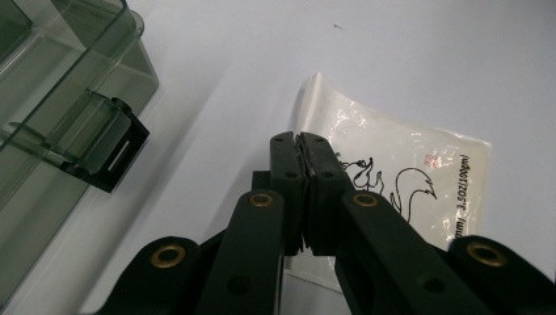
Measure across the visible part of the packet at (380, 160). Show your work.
Real size ≈ 8.5 cm
Edges: (297, 126), (480, 202)
Size in the image = sqrt((480 - 297)^2 + (202 - 126)^2) = 198 px
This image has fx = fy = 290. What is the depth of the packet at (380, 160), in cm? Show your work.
Distance from the camera = focal length * real size / size in the image = 290 * 8.5 / 198 = 12.4 cm
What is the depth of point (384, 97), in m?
0.134
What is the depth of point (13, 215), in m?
0.077
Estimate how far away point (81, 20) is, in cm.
10.4
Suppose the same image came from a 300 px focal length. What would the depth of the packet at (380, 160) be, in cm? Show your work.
Distance from the camera = focal length * real size / size in the image = 300 * 8.5 / 198 = 12.9 cm
